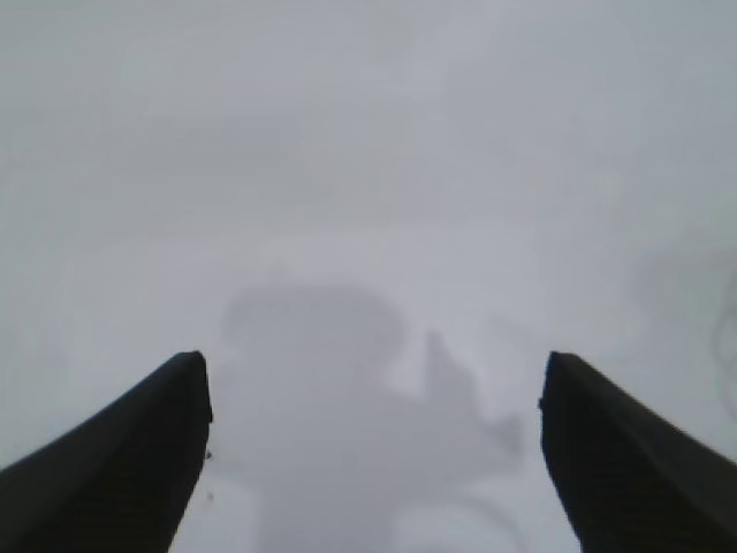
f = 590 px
(1) How far is pixel (417, 501) from where the picture was taken? Reply in plain English.
Solution: It's roughly 0.272 meters from the lens.
(2) how far is it pixel (295, 33) to pixel (55, 265)
Reply in plain English.
Solution: They're about 0.172 meters apart.
(3) Checking: how far is pixel (55, 265) from my camera right now? Reply in plain English.
Solution: Looks like 0.305 meters.
(4) Give the depth of pixel (8, 416) relative to the camera. Reply in plain English.
Solution: That's 0.294 meters.
